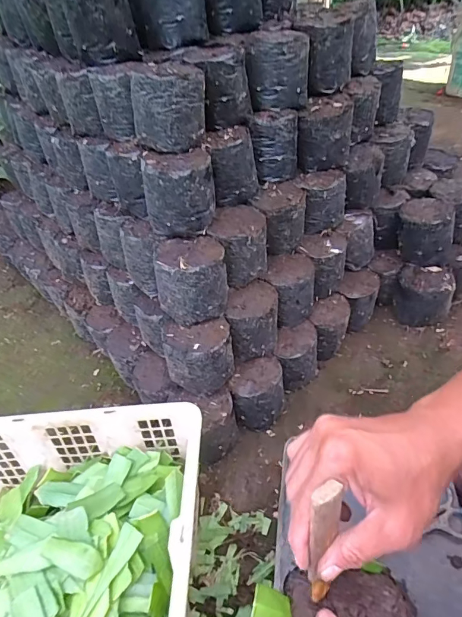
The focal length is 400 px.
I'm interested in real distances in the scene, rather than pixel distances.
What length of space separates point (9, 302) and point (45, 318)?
4.57 inches

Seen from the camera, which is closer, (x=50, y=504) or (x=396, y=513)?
(x=396, y=513)

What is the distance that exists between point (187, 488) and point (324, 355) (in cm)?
39.4

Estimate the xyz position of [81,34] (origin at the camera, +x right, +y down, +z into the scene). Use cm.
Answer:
(-21.5, -39.2, 57.5)

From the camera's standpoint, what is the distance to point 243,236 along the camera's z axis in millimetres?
564

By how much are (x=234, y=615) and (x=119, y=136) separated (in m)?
0.65

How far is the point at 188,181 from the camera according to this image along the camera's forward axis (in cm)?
51.5

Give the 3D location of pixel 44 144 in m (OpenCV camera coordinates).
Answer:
(-0.357, -0.314, 0.769)

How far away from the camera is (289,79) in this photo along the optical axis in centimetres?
59.2

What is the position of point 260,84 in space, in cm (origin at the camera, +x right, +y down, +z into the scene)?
(4.4, -33.2, 59.6)

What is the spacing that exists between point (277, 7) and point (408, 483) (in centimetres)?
72.2

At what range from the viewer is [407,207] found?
2.430ft

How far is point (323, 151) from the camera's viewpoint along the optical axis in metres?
0.65

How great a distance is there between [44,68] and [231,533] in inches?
30.36

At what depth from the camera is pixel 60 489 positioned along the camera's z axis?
48.7 cm

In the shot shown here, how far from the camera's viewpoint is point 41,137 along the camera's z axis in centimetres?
75.6

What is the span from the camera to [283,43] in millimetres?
569

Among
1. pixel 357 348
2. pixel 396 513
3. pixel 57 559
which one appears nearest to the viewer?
pixel 396 513

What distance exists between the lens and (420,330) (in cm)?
76.1

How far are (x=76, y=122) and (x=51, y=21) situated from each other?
15.7cm

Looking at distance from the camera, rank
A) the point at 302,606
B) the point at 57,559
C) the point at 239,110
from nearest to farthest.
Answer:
the point at 302,606 → the point at 57,559 → the point at 239,110

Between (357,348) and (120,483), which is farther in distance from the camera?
(357,348)

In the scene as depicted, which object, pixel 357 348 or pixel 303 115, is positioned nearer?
pixel 303 115
